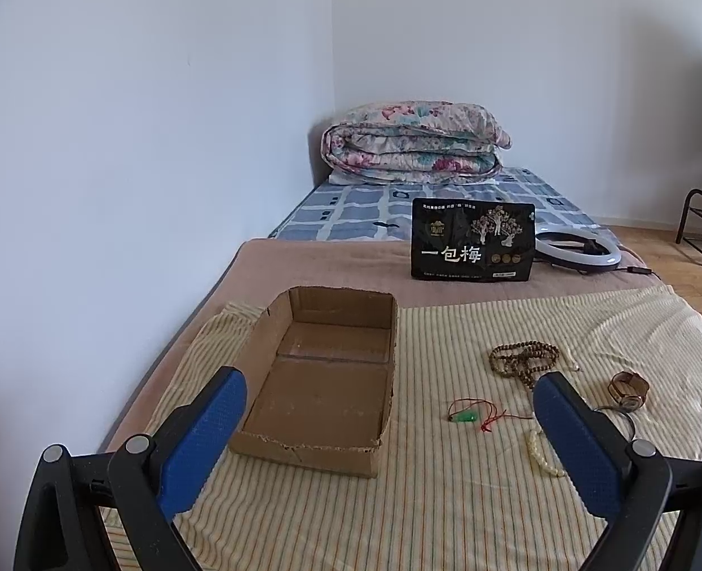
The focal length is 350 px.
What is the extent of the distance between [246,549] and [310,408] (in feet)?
0.609

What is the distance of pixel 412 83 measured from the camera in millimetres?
1510

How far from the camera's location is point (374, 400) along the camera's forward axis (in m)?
0.394

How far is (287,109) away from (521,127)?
124.2 centimetres

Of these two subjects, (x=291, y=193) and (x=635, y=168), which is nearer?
(x=291, y=193)

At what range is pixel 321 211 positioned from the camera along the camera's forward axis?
1.090 m

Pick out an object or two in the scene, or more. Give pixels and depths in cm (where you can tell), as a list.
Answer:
- folded floral quilt (416, 143): 124.3 cm
- striped cloth (441, 509): 27.0 cm
- black snack bag (473, 246): 60.5 cm
- brown-strap watch (630, 391): 33.9 cm
- white bead bracelet (543, 453)
- empty cardboard box (322, 368): 44.6 cm

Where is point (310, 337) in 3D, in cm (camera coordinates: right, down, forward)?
(-5.9, 7.5, 50.0)

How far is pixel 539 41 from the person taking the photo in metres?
1.261

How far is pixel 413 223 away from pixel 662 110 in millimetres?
2053

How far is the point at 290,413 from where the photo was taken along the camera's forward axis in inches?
15.03

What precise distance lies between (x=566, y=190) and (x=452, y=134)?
3.154 feet

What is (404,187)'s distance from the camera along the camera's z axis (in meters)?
1.285

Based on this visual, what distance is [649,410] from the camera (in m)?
0.304

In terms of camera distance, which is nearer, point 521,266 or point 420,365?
point 420,365

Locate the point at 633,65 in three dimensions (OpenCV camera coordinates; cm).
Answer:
(156.5, -125.0, 116.6)

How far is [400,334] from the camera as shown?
1.657 ft

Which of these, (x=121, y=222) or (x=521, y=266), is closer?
(x=121, y=222)
